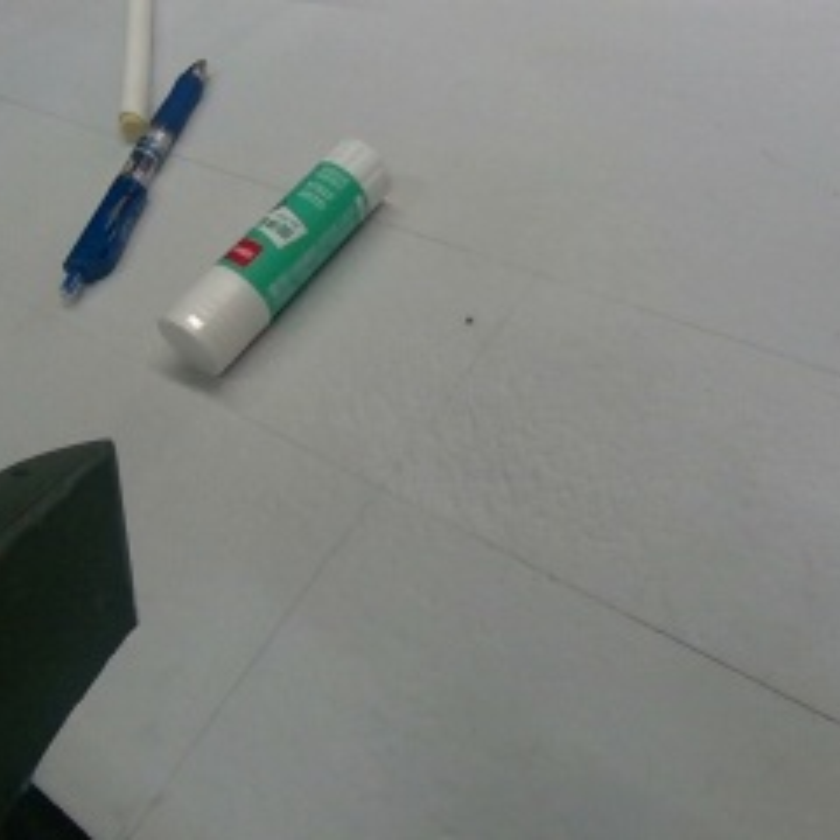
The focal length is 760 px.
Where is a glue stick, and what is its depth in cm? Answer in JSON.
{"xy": [225, 309], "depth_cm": 23.8}
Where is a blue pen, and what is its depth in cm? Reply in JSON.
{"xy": [96, 253], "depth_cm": 28.4}
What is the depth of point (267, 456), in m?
0.229
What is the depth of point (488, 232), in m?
0.269
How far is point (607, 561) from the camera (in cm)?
19.4
